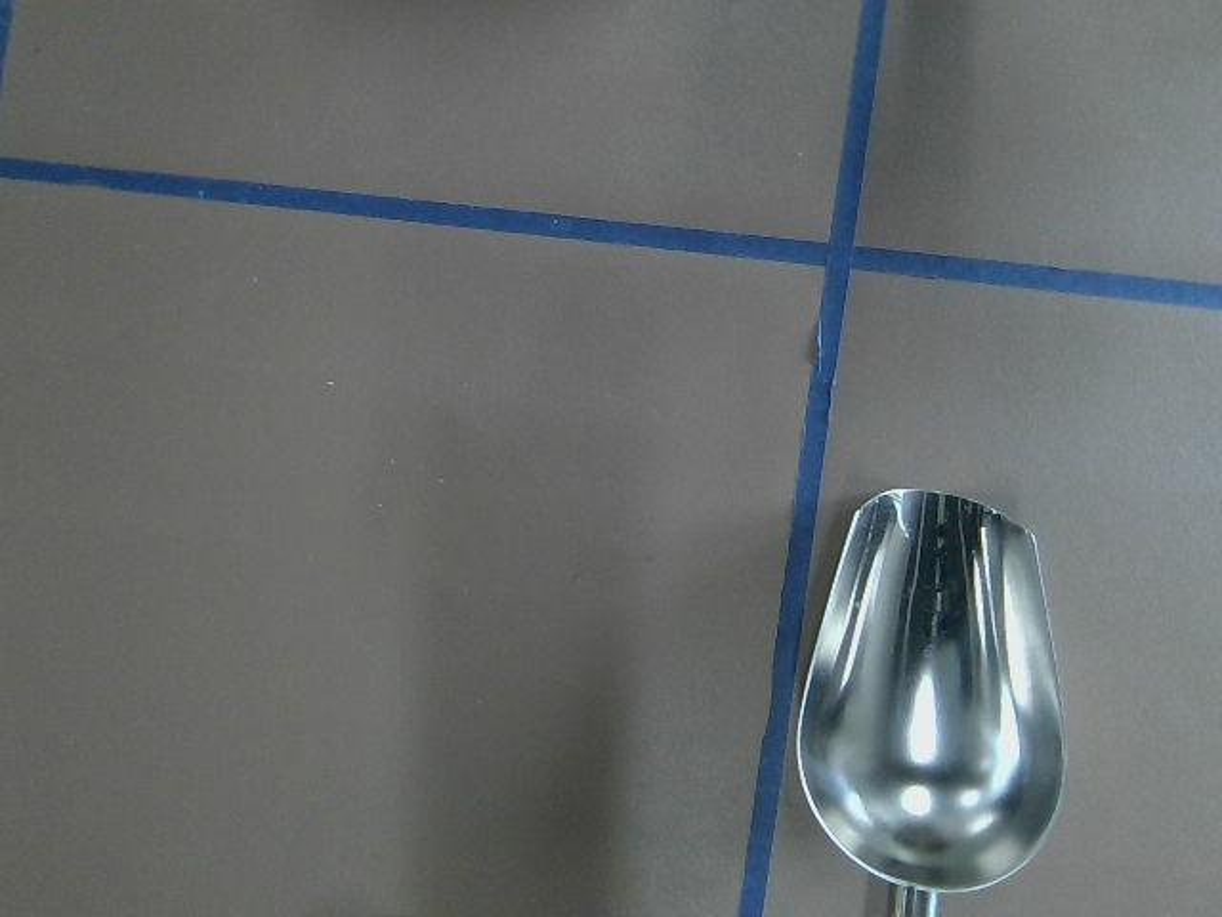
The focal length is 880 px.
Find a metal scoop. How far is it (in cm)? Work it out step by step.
Location: (928, 717)
Opposite edges: (800, 703), (1060, 703)
Size in the image = 1060 − 800 = 260 px
True size ≈ 10.0 cm
Depth = focal length × true size ÷ size in the image = 880 × 10.0 ÷ 260 = 33.8 cm
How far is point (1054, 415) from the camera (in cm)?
36.3
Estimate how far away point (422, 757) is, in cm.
38.5
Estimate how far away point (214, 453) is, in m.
0.398
